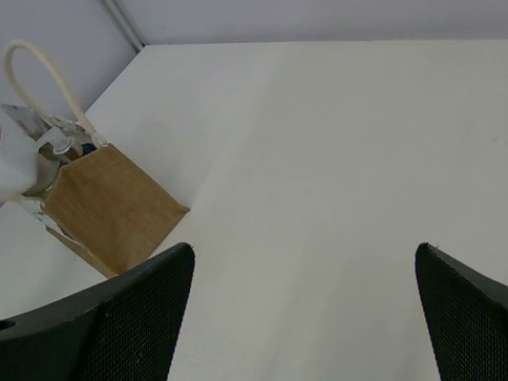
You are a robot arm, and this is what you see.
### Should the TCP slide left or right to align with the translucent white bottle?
left

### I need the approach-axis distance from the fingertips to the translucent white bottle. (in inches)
8.6

